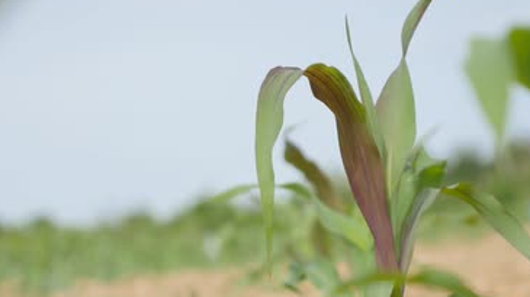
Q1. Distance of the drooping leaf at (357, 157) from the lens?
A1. 629 mm

